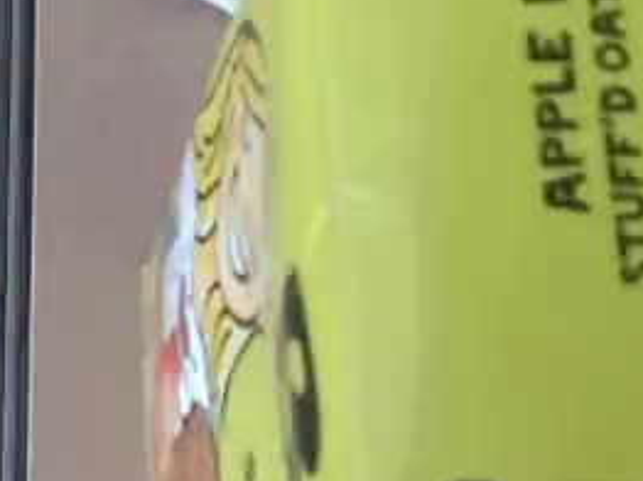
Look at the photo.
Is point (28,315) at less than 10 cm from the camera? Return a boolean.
false
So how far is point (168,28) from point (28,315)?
6 cm
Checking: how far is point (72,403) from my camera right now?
27 cm
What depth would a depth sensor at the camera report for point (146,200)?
28 cm
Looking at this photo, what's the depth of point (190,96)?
29 cm
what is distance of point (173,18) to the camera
29 cm
